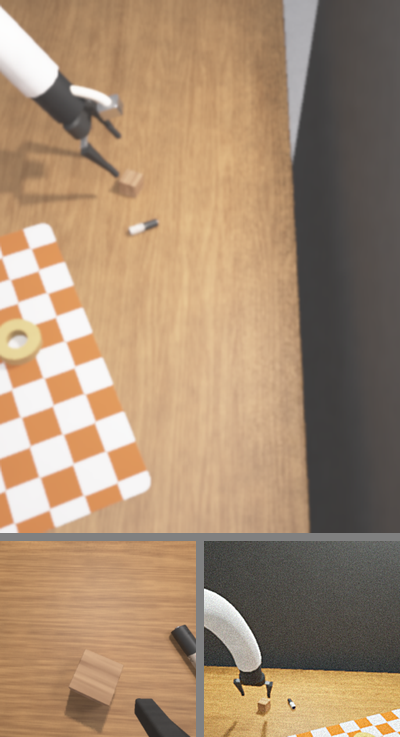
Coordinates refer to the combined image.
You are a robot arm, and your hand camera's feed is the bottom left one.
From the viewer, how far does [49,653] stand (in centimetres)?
17.1

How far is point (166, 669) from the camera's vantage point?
0.177 m

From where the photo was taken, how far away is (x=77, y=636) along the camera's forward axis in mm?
179

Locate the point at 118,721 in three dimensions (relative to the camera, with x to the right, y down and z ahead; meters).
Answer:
(0.016, 0.068, 0.159)

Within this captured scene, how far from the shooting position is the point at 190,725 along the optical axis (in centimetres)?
16.4

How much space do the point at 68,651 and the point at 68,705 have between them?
4.7 cm

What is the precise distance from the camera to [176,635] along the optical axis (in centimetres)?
17.8

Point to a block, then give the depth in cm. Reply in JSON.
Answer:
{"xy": [96, 677], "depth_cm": 13.7}

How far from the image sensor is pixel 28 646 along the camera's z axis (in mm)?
171

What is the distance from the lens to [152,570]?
212 millimetres

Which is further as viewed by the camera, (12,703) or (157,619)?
(157,619)

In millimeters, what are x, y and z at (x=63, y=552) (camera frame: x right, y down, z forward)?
(-41, -102, 211)

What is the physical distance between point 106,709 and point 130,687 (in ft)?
0.093

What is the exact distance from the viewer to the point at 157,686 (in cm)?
17.1

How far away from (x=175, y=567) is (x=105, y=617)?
0.334 ft

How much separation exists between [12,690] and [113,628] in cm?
10.9
